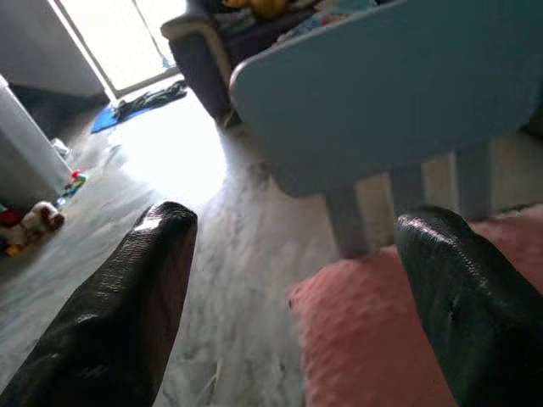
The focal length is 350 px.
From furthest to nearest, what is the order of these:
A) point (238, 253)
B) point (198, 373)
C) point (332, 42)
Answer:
1. point (238, 253)
2. point (198, 373)
3. point (332, 42)

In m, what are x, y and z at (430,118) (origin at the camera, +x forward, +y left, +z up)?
(0.423, -0.191, 0.105)

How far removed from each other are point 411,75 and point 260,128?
18.5cm

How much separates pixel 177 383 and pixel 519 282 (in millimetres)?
931

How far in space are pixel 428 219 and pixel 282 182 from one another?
0.36 metres

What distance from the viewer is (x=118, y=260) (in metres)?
0.07

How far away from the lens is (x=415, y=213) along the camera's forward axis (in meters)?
0.10

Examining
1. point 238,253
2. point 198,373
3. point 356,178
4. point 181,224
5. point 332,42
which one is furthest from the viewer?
point 238,253

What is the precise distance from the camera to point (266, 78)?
1.274 feet

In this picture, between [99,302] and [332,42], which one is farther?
[332,42]

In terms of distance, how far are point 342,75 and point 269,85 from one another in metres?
0.08

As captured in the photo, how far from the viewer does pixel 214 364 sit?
2.793 feet

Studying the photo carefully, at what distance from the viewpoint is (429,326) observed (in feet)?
0.28

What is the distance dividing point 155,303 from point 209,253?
3.476 ft

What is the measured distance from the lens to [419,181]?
47.5 centimetres

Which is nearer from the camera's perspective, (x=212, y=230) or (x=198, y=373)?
(x=198, y=373)

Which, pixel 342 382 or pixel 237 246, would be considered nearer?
pixel 342 382

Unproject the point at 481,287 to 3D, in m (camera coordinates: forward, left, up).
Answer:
(0.065, -0.039, -0.016)

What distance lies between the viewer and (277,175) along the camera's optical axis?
1.455 feet

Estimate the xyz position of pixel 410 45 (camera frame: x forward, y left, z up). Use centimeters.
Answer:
(38.2, -15.0, 17.6)

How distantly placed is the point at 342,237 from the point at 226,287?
0.57 m

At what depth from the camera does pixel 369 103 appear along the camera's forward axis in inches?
16.09

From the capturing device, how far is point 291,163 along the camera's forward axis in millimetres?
436
